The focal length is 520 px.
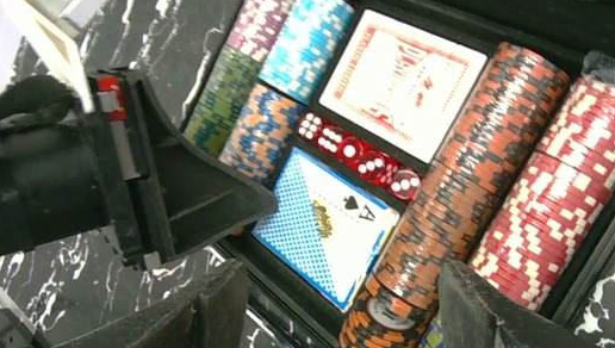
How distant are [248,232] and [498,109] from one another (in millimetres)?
186

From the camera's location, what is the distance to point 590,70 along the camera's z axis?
215mm

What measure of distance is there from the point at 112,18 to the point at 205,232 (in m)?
0.346

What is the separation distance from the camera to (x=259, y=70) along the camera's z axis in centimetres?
36.0

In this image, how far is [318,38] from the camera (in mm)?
327

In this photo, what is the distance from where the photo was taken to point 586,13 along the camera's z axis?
0.740ft

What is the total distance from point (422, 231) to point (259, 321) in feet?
0.519

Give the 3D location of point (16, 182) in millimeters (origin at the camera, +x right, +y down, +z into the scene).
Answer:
(-128, 5, 244)

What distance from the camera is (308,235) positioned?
316 millimetres

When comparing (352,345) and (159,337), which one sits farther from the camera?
(352,345)

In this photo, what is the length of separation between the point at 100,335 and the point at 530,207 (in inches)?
7.26

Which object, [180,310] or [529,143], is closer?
[180,310]

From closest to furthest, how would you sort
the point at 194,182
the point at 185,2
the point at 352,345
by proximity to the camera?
the point at 352,345 → the point at 194,182 → the point at 185,2

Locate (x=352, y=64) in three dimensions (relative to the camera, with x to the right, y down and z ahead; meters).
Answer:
(0.028, -0.067, 0.324)

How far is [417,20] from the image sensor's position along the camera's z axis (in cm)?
30.4

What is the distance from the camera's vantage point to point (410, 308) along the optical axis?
25.1 cm

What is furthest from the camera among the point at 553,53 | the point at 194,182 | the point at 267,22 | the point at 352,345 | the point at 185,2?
the point at 185,2

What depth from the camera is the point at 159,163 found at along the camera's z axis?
0.283m

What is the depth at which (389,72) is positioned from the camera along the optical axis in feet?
1.004

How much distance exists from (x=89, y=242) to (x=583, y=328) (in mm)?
438

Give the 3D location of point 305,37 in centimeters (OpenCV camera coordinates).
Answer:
(0.0, -8.4, 32.8)

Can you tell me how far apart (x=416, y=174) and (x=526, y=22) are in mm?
95

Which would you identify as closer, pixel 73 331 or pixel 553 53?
pixel 553 53
